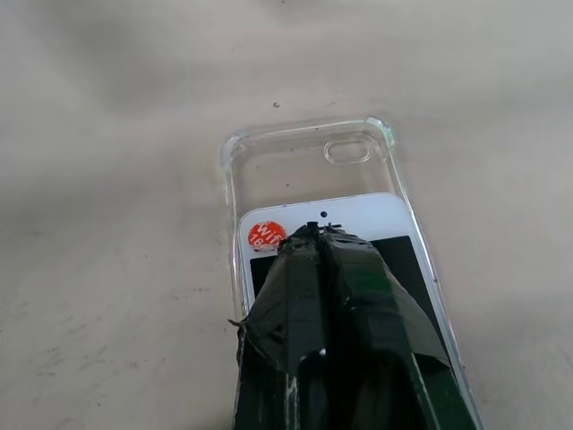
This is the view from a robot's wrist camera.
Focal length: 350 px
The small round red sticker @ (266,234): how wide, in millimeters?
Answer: Approx. 11 mm.
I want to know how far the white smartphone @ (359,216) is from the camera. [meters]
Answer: Approx. 0.107 m.
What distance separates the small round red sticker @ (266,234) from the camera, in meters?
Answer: Approx. 0.101 m.
